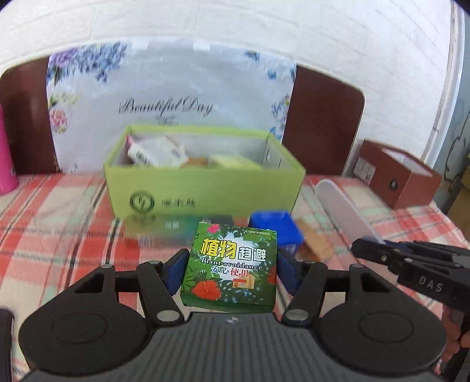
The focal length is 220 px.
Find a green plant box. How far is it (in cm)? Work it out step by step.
Position in the image: (231, 267)
Opposite edges: (187, 262), (276, 275)
Size in pixels = √((276 - 187)² + (275 - 262)²) = 90 px
True size ≈ 5.2 cm
Distance from the camera = focal length × true size / size in pixels = 220 × 5.2 / 90 = 12.7 cm
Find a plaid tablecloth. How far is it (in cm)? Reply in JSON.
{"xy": [59, 205], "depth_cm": 27.6}
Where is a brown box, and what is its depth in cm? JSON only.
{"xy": [405, 182], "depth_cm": 37.7}
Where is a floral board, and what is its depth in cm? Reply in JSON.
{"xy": [164, 97], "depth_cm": 33.7}
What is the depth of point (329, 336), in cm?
4.8
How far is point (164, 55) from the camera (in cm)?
29.3
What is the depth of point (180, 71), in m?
0.317
